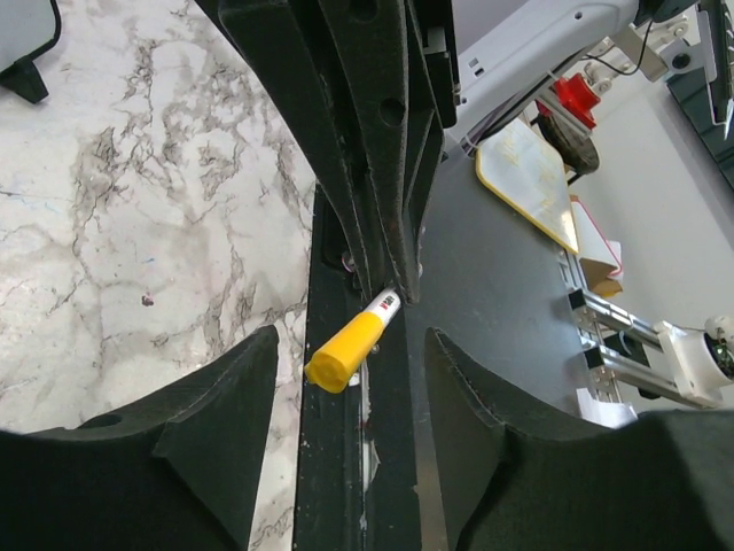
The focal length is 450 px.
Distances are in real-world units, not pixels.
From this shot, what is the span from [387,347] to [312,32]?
0.374 meters

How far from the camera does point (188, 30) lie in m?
0.515

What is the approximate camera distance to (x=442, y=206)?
66.7cm

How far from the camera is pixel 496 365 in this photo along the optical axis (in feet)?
1.875

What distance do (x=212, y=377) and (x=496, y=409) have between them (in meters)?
0.061

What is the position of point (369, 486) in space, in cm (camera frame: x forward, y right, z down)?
(38.8, -0.1, 17.8)

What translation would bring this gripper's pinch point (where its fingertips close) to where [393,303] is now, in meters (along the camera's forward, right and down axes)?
(0.026, 0.016, -0.010)

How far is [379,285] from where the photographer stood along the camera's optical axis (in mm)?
184

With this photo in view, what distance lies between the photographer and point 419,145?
7.07 inches

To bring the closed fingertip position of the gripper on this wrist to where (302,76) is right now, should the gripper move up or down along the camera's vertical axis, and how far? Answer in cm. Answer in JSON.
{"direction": "up", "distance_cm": 8.0}

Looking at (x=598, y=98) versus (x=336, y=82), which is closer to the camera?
(x=336, y=82)

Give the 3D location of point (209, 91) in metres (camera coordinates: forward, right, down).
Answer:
(0.490, -0.177, -0.208)

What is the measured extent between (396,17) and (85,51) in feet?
1.411

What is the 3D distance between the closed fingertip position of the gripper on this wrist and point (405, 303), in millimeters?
44

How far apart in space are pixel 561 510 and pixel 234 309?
36.5 cm

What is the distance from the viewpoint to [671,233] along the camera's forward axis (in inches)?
86.68

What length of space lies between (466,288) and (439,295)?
0.060 meters

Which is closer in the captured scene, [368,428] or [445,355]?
[445,355]

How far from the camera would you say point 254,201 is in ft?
1.501

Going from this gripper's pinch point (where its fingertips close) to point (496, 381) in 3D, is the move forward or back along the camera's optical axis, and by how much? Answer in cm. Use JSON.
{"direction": "back", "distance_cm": 5.2}

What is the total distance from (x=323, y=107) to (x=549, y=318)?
2.150ft

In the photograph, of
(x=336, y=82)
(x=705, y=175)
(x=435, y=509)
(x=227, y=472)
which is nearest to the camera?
(x=227, y=472)

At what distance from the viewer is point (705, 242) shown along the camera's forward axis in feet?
6.811

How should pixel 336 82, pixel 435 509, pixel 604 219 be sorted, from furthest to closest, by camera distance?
pixel 604 219, pixel 435 509, pixel 336 82

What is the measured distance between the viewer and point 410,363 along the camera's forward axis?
483 mm

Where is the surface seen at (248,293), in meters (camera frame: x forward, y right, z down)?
(0.405, -0.110, 0.011)

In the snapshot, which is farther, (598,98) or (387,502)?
(598,98)
